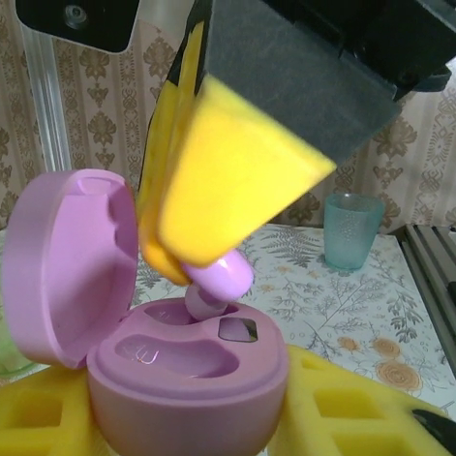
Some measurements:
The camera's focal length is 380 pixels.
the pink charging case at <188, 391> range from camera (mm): 58
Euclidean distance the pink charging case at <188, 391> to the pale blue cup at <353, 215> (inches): 20
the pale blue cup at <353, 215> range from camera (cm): 50
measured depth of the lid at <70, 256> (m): 0.08
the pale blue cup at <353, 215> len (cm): 11
